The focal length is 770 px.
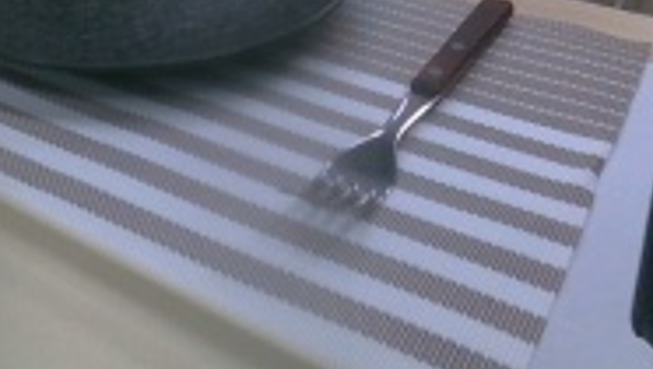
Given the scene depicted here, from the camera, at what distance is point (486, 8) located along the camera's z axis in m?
0.373

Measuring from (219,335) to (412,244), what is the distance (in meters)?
0.076

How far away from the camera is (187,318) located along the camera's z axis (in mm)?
204

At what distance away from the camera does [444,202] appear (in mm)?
266

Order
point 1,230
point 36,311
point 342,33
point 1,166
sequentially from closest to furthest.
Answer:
1. point 36,311
2. point 1,230
3. point 1,166
4. point 342,33

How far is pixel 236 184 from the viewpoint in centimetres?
26.3

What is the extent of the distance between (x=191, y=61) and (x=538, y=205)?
133 millimetres

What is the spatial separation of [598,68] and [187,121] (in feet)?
0.602

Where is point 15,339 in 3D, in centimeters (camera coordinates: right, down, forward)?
(-8.4, 4.2, 19.8)

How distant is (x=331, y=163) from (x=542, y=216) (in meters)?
0.072

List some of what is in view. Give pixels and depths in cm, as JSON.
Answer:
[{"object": "fork", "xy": [409, 121], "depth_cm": 30.4}, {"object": "striped placemat", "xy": [496, 233], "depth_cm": 25.6}]

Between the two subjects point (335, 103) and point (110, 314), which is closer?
point (110, 314)

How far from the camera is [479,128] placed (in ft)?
1.003

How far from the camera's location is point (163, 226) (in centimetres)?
24.2

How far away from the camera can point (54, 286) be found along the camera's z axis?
214 mm

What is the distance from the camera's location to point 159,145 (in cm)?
27.6

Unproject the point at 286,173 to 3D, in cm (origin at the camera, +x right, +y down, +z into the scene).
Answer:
(-1.5, -0.4, 27.1)

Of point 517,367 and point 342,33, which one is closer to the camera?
point 517,367
